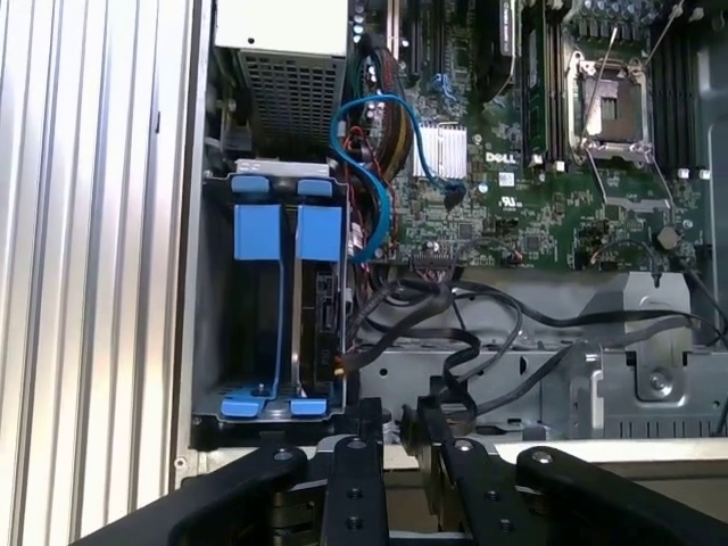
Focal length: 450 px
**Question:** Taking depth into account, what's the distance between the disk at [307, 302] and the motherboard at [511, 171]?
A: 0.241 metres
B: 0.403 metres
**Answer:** A

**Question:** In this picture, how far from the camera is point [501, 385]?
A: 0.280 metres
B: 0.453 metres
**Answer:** A

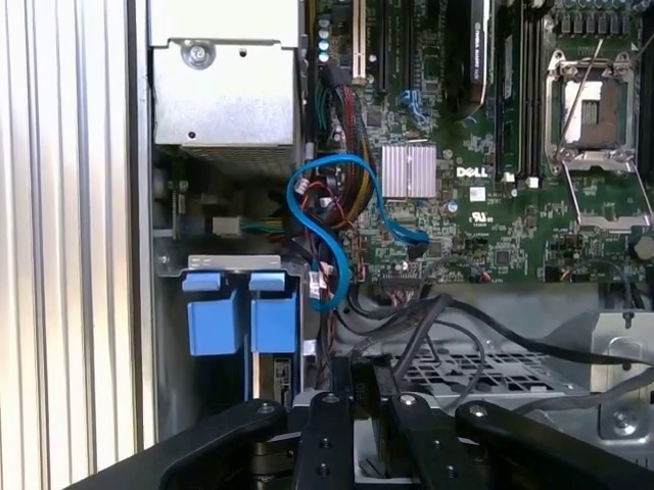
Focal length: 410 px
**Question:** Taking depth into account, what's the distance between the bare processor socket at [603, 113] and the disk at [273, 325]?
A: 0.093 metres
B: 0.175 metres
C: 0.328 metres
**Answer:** C

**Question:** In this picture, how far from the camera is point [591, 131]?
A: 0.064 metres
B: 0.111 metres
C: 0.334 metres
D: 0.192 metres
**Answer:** C

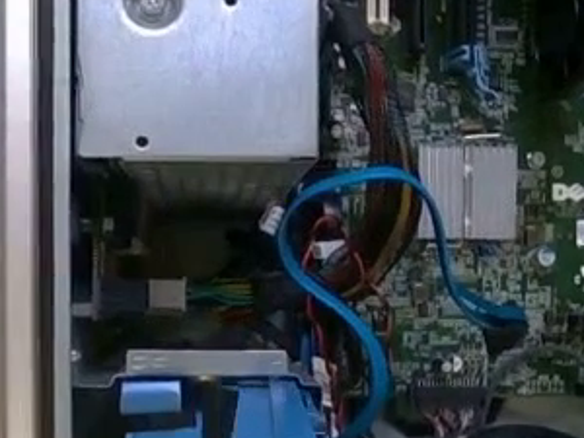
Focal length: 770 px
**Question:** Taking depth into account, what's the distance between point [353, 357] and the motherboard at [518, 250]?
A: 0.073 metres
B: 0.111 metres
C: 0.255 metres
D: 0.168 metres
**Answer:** B

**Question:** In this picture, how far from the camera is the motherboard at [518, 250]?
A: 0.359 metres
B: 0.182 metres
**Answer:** A

